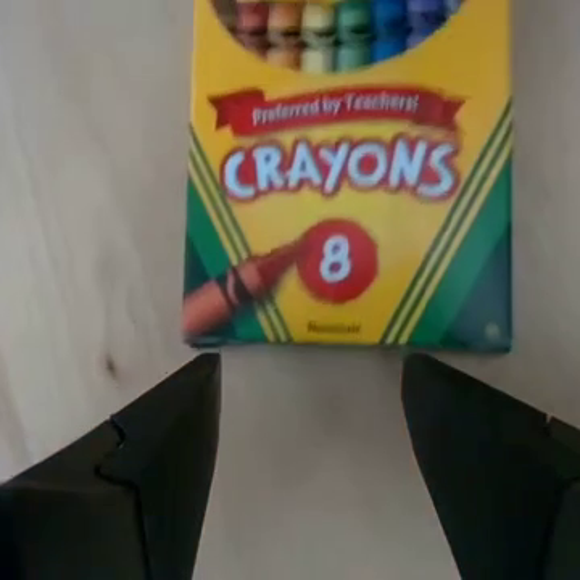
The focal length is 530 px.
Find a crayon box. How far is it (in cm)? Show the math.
Location: (347, 244)
Edge pixels: (189, 175), (511, 175)
Apparent span = 511 - 189 = 322 px
True span ≈ 7.0 cm
Distance = focal length · true span / apparent span = 530 · 7.0 / 322 = 11.5 cm
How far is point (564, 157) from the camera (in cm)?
11.4
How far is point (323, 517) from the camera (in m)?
0.120
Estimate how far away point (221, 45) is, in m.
0.121
